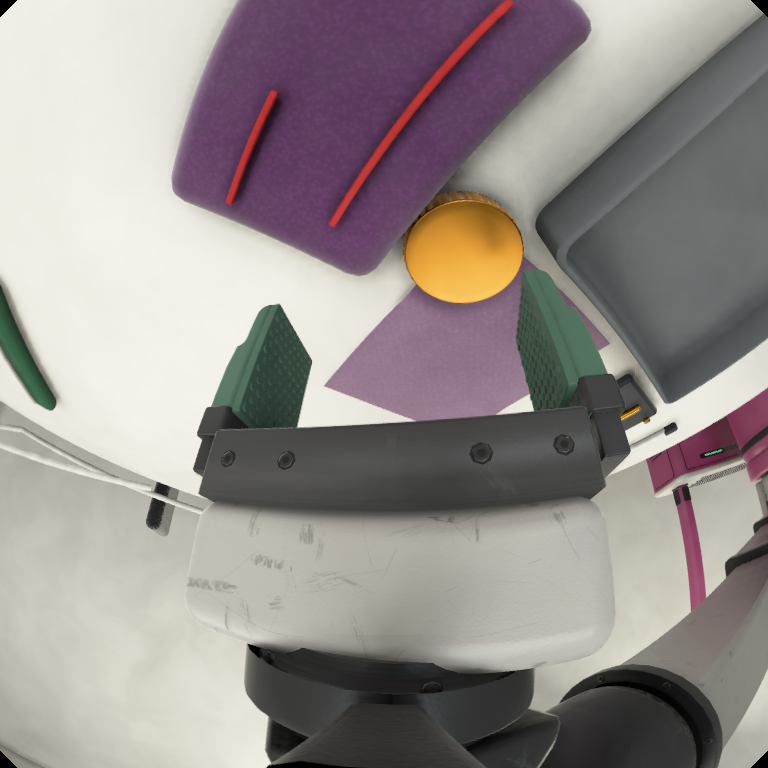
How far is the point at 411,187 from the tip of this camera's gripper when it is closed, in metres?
0.053

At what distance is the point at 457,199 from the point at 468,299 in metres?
0.055

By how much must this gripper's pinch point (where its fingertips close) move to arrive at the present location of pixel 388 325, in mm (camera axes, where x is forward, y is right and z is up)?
(65, -5, 9)

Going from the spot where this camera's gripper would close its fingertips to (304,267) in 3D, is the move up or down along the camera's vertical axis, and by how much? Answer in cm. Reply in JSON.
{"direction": "up", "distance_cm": 3.7}

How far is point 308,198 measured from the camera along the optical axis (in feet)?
0.354

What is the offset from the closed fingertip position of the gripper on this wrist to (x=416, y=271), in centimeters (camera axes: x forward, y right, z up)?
(1.8, 0.8, 2.8)

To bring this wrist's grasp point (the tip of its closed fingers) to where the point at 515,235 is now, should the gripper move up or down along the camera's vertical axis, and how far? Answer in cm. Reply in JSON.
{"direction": "up", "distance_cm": 4.1}

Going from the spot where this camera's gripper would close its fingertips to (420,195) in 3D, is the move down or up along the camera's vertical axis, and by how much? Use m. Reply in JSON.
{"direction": "up", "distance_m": 0.045}

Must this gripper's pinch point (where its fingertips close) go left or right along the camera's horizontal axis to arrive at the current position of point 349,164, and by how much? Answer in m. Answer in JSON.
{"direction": "left", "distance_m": 0.020}

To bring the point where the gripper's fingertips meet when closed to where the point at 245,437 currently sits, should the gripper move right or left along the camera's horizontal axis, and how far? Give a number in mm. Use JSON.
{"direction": "left", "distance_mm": 44}

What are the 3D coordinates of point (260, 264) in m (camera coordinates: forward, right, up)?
(0.160, -0.069, 0.066)

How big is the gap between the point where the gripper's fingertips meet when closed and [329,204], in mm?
56

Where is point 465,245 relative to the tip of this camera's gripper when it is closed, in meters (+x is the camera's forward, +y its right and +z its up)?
(0.004, 0.029, 0.036)

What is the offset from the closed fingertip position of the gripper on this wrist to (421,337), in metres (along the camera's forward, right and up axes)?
(0.072, 0.016, 0.003)

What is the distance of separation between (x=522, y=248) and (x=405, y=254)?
5.5 centimetres

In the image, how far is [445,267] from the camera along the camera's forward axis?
0.143 meters

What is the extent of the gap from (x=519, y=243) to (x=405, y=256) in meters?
0.054

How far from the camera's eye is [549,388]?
0.088 metres

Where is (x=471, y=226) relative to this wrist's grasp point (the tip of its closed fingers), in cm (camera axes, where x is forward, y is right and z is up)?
(-0.4, 3.0, 4.2)

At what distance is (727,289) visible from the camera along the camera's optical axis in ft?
0.407
